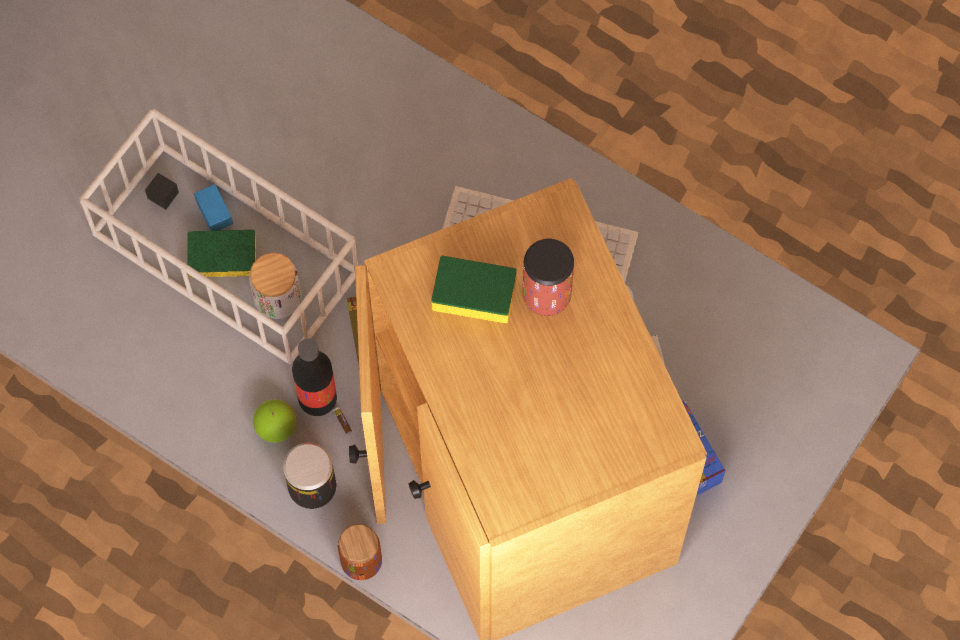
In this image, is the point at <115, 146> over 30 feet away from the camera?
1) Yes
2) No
2) No
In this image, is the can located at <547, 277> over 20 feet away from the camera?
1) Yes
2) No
2) No
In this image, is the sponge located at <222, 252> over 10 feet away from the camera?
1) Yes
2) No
1) Yes
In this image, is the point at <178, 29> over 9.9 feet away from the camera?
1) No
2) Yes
2) Yes
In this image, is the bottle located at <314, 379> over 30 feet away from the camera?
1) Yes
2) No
2) No
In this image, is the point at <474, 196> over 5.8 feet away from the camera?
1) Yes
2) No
1) Yes
